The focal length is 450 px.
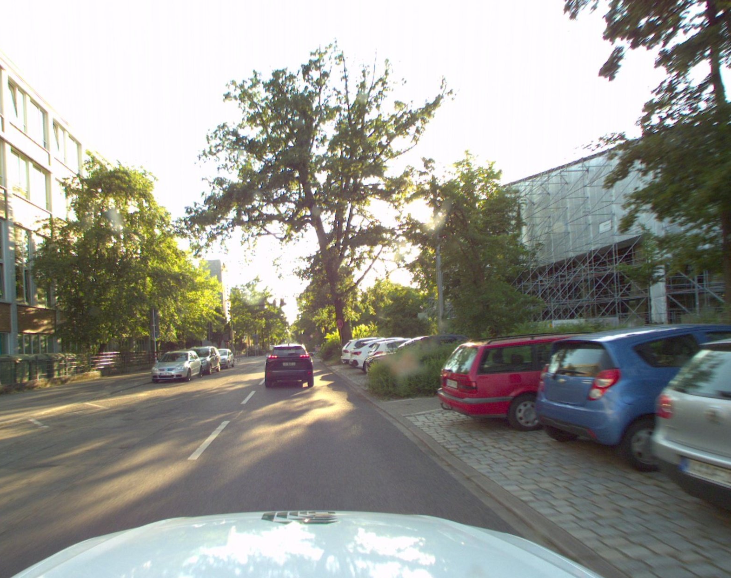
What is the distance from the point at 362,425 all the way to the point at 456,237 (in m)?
11.9

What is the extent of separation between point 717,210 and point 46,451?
38.5 feet

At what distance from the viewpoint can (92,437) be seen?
713 centimetres

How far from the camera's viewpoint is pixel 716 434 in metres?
3.58

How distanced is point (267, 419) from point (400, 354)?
5.90m

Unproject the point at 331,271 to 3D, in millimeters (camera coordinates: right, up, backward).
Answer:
(-2456, 1076, -30232)

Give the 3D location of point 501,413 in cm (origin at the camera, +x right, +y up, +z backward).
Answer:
(211, -200, -752)

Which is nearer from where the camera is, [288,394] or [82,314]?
[288,394]

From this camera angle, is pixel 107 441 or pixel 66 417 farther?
pixel 66 417

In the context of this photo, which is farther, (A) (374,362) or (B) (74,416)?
(A) (374,362)

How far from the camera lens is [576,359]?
6.19 metres

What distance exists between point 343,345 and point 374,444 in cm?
2444

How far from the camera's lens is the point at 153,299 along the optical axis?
22499 millimetres

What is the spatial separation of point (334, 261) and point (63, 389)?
15046 mm

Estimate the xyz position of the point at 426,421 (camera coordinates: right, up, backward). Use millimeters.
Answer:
(1099, -2499, -8616)

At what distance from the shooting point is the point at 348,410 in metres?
10.1

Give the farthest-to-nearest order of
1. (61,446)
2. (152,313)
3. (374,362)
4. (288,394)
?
(152,313) > (374,362) > (288,394) > (61,446)

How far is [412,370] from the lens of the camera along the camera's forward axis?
42.0 feet

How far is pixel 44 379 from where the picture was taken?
17815 millimetres

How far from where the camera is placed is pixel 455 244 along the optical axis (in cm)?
2031

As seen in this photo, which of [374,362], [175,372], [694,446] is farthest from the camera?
[175,372]

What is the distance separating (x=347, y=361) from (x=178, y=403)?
46.1ft

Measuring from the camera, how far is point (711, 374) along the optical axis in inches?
167
